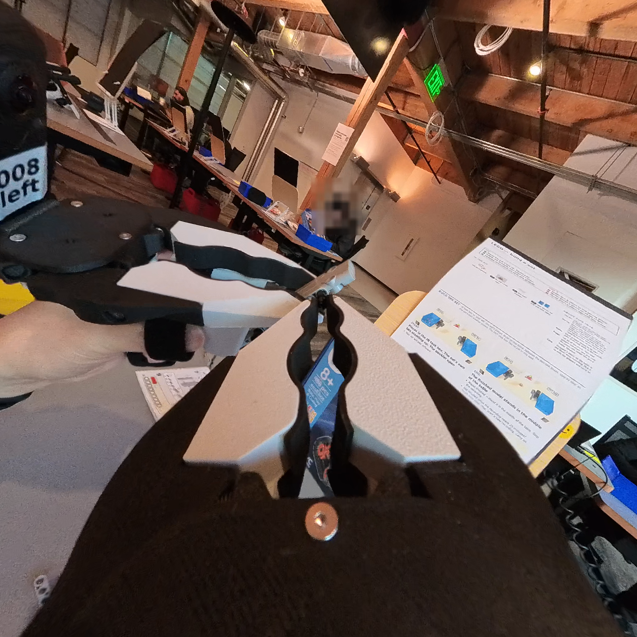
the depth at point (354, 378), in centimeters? 8.5 cm from the camera.
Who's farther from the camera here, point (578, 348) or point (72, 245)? I'd go with point (578, 348).
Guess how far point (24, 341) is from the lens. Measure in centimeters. About 16.8 cm.
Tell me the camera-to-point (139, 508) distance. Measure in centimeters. Maybe 5.6 cm.
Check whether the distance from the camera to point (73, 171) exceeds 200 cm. yes
